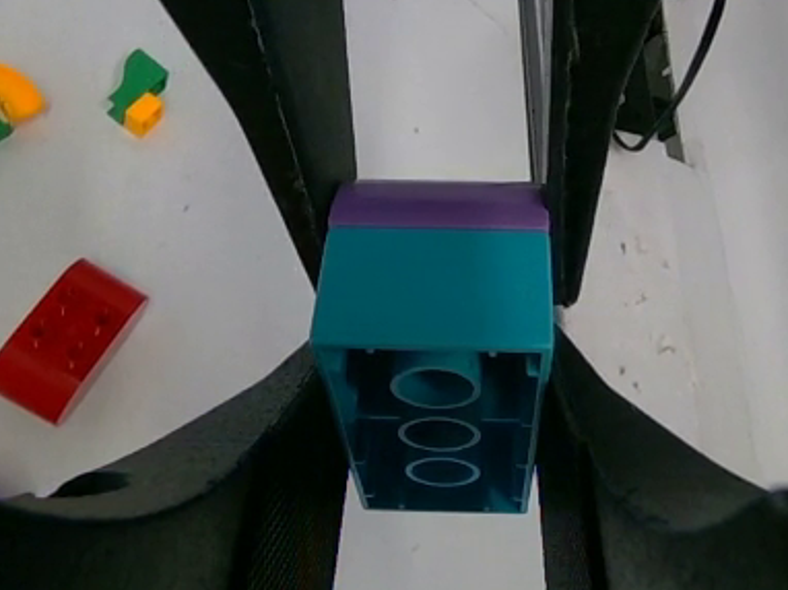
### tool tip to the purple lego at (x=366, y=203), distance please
42 millimetres.

